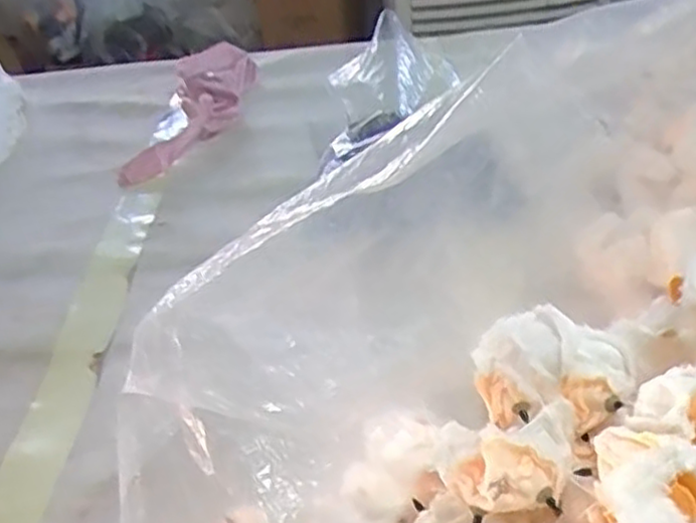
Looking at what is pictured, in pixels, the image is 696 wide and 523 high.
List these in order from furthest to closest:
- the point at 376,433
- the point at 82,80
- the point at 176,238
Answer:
the point at 82,80 → the point at 176,238 → the point at 376,433

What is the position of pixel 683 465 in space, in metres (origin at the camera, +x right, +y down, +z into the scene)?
(0.133, 0.081, 0.292)

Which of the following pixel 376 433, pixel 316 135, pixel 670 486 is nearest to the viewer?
pixel 670 486

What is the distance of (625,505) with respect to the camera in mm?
287

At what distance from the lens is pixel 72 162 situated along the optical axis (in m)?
0.792

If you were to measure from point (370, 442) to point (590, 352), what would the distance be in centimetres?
12.7

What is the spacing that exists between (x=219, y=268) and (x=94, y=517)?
190 millimetres

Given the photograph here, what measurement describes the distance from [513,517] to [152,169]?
546mm

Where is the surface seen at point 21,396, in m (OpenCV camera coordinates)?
(-0.228, 0.095, 0.513)

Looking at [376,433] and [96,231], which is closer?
[376,433]

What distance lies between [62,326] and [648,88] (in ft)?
1.754

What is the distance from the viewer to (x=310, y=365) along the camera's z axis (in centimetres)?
35.7

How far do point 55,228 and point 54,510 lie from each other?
14.08 inches

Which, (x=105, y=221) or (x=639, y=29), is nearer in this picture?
(x=639, y=29)

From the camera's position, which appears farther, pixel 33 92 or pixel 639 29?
pixel 33 92

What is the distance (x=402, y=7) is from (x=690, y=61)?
5.006ft

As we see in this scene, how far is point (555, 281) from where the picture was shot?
53.7 centimetres

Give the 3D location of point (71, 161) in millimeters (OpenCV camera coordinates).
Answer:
(-299, -108, 794)

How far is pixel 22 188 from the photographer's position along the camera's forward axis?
29.96 inches

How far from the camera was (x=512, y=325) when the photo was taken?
392mm

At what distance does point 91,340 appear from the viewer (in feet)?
1.835

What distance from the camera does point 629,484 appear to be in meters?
0.291

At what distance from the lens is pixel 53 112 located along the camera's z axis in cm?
88.6
